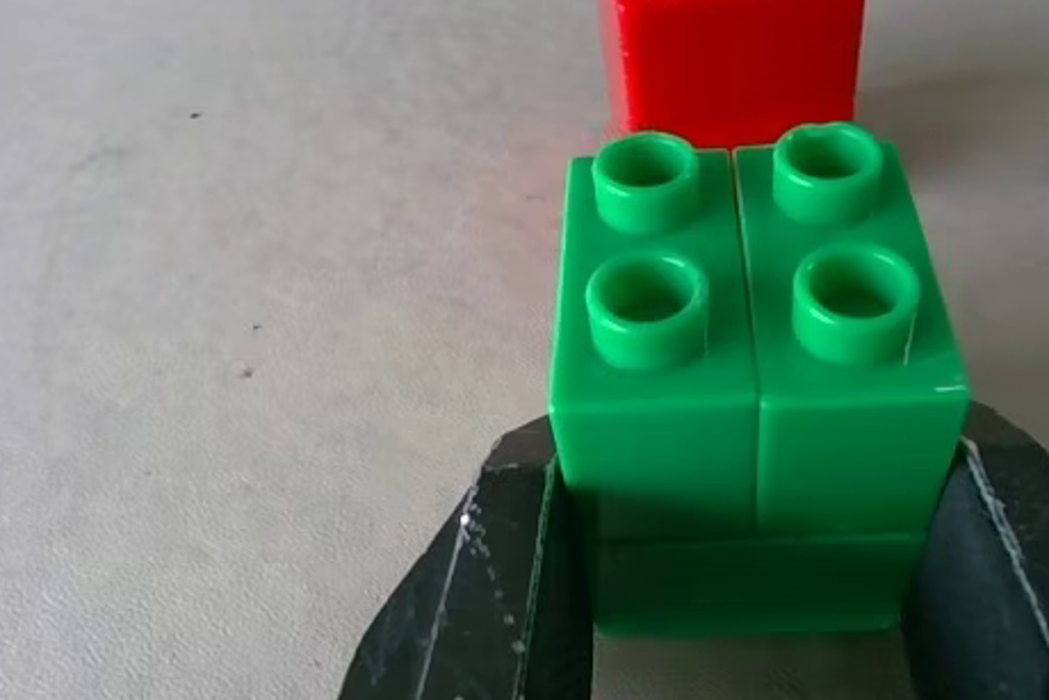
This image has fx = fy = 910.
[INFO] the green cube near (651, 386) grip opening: 0.016 meters
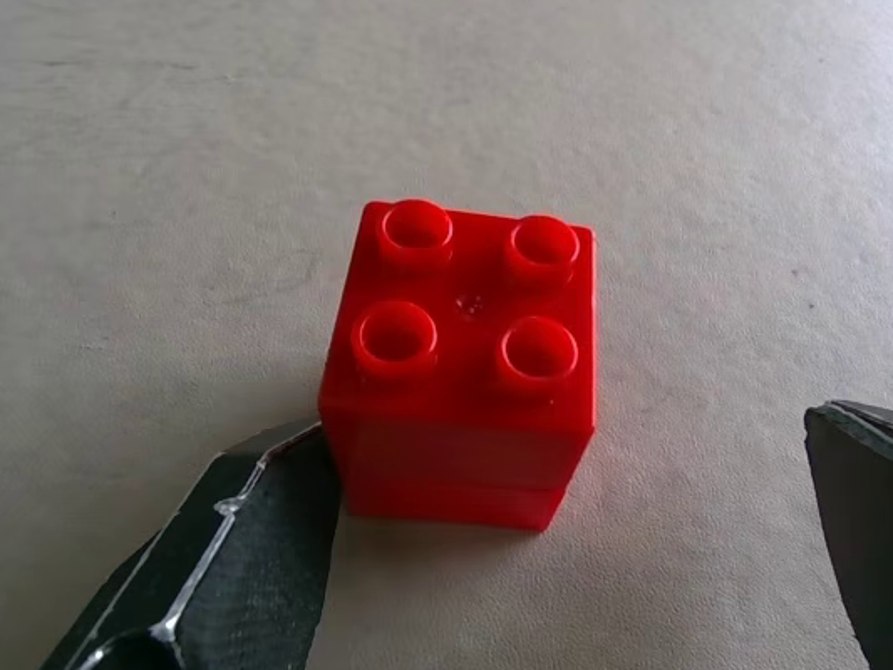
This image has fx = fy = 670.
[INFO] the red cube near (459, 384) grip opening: 0.031 meters
